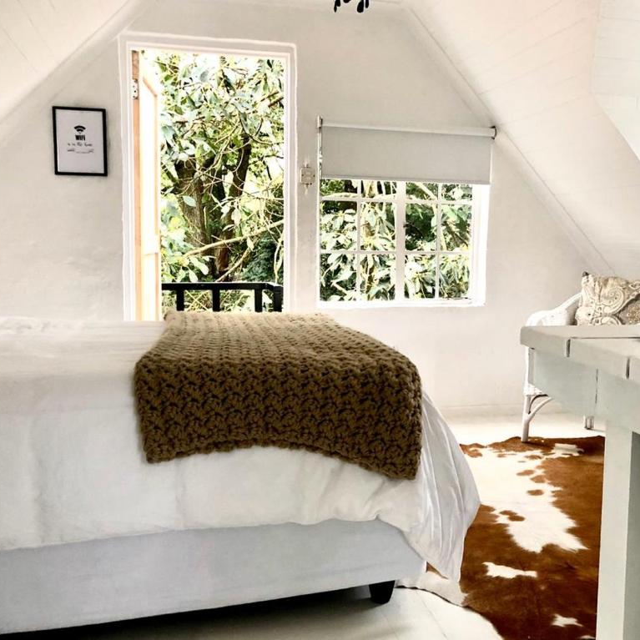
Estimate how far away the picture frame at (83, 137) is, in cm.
381.4
